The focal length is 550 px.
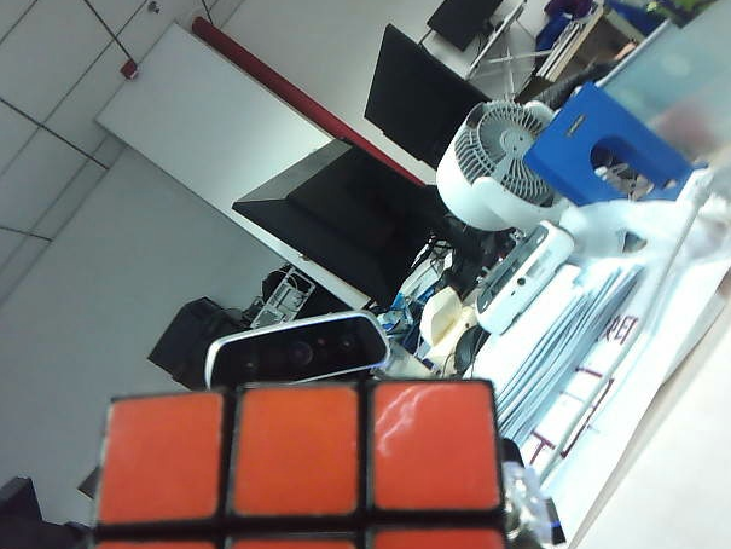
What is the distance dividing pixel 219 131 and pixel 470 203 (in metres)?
2.615

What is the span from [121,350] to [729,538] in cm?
345.1

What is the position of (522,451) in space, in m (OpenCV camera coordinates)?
(0.177, 0.199, 0.618)

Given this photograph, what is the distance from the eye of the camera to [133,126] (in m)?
3.203

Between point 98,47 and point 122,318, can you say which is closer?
point 98,47

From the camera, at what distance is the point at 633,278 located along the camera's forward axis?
0.608 metres

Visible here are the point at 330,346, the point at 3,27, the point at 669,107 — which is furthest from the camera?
the point at 3,27

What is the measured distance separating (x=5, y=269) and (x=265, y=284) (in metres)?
1.477

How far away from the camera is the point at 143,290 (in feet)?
11.098

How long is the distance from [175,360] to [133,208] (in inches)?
39.03

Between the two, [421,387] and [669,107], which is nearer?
[421,387]

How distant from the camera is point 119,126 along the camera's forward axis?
3.198 meters

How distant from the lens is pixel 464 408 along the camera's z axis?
78 mm

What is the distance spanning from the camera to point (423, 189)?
4.743ft

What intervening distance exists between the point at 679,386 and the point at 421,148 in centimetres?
135.0

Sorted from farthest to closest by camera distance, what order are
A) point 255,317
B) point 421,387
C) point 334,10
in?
point 334,10
point 255,317
point 421,387

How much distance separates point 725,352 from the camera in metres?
0.472

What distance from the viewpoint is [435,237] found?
1.339m

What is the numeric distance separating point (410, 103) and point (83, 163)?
2.483 metres

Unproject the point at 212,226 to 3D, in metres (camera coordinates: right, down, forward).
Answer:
(-0.956, -0.298, 3.444)

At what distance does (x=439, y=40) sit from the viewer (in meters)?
3.680

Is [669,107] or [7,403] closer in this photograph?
[669,107]

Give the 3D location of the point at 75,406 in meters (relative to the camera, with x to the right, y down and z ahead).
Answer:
(-1.719, 0.785, 3.304)
